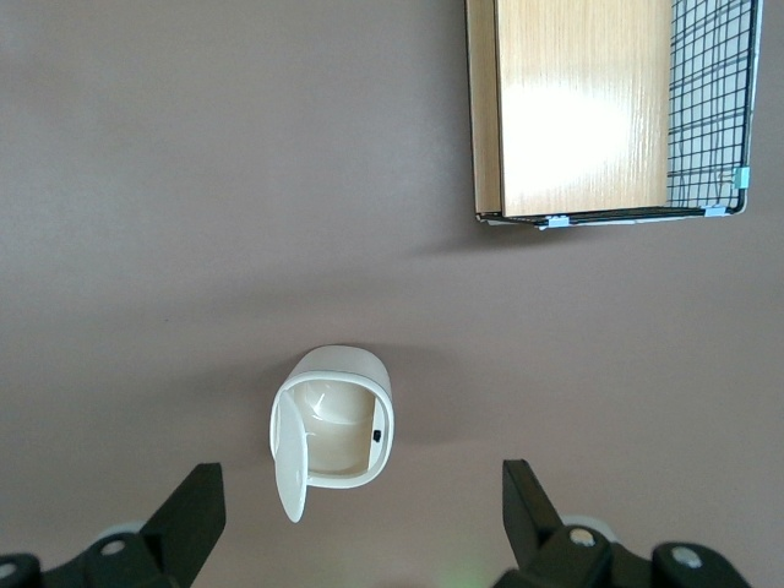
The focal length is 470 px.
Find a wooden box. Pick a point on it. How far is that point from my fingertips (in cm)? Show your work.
Where the fingertips would meet: at (367, 457), depth ≈ 15.5 cm
Wooden box: at (576, 110), depth ≈ 44.4 cm
Ahead = object depth - fingertip depth = 44.4 - 15.5 = 28.9 cm
Right of the fingertips ≈ 17.9 cm
Down from the fingertips ≈ -22.8 cm
Straight-line distance = √(ahead² + right² + down²) = √(28.9² + 17.9² + (-22.8)²) = 40.9 cm
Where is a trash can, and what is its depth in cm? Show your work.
Position in the image: (336, 435)
Edge pixels: (322, 347), (338, 488)
Size in the image = √((338 - 322)² + (488 - 347)²) = 142 px
True size ≈ 16.6 cm
Distance from the camera = focal length × true size / size in the image = 470 × 16.6 / 142 = 54.9 cm
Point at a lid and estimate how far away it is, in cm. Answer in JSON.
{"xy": [289, 459], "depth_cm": 49.9}
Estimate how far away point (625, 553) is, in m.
0.098
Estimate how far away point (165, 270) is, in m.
0.609
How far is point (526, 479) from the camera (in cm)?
12.2
